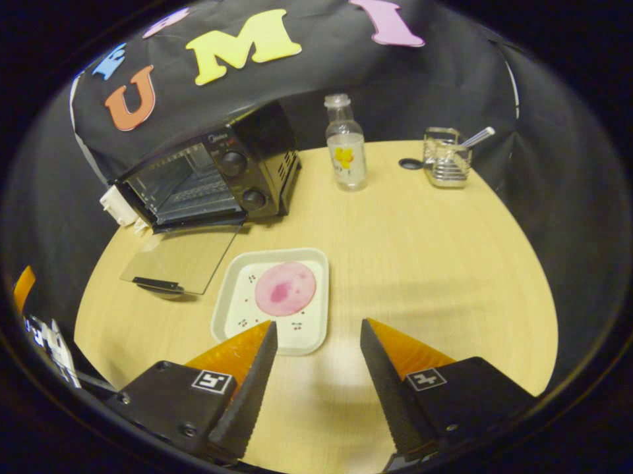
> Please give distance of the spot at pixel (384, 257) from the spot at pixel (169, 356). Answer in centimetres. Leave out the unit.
34.5
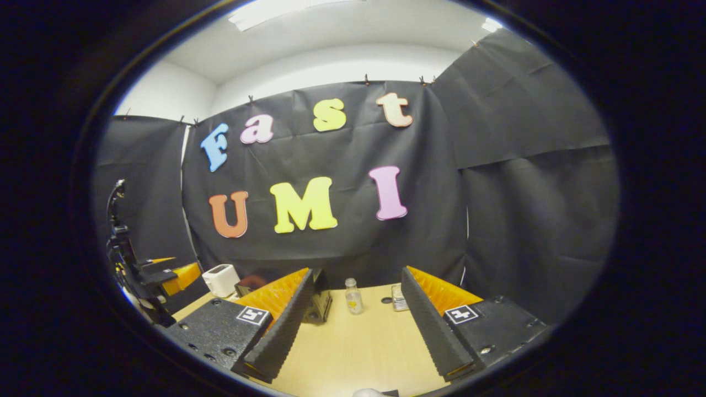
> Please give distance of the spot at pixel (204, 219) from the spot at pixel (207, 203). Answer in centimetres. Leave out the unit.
12.3
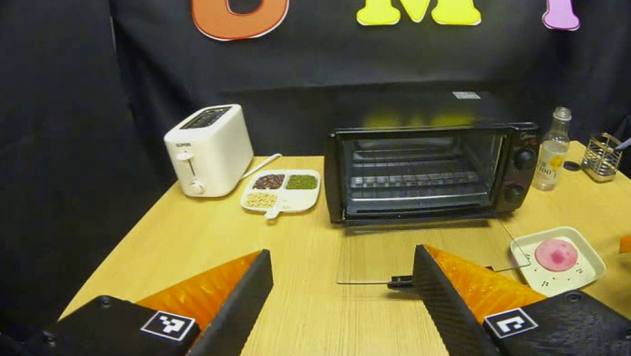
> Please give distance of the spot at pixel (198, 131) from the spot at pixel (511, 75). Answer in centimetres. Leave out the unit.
78.8
